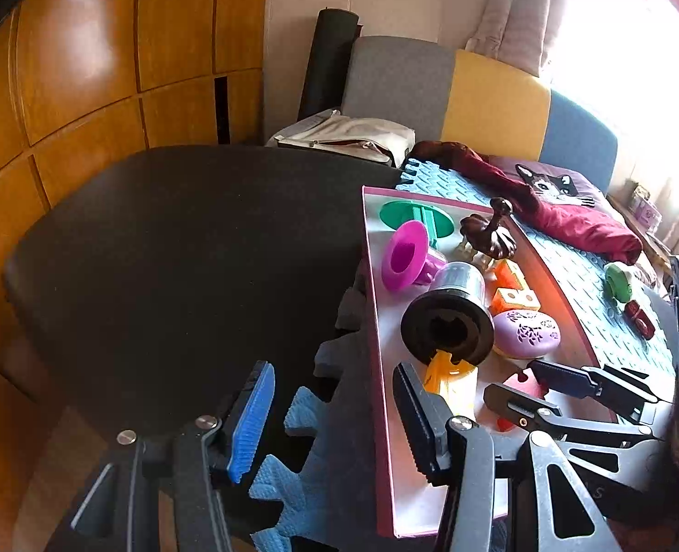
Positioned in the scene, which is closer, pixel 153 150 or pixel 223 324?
pixel 223 324

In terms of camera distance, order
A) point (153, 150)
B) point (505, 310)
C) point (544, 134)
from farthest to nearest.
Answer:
point (544, 134) → point (153, 150) → point (505, 310)

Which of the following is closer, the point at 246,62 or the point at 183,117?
the point at 183,117

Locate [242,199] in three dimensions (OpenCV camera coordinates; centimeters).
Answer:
(-12.9, -10.4, 35.5)

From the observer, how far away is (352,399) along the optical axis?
0.514 ft

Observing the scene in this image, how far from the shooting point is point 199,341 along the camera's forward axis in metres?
0.190

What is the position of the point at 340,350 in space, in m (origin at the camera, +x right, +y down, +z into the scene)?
(0.001, 0.049, 0.181)

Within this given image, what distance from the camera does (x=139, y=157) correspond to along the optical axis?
1.754 feet

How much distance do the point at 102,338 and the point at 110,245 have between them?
161 millimetres

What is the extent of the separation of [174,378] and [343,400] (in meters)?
0.120

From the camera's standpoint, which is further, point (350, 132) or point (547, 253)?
point (350, 132)

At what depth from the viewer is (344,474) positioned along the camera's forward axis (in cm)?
12.3

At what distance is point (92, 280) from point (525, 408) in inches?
15.78

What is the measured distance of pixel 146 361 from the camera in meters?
0.170

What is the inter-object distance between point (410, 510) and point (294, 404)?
92 mm

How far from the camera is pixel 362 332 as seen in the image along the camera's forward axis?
0.630 ft

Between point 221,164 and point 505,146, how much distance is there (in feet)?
3.010

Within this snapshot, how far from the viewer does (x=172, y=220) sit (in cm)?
31.4

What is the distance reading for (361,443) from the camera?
0.447ft

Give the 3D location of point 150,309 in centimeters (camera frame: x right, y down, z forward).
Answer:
(-16.6, 2.7, 20.7)

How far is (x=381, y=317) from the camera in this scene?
0.202 m

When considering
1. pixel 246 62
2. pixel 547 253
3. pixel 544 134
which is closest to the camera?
pixel 547 253

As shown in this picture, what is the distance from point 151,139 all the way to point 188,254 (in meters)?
0.752
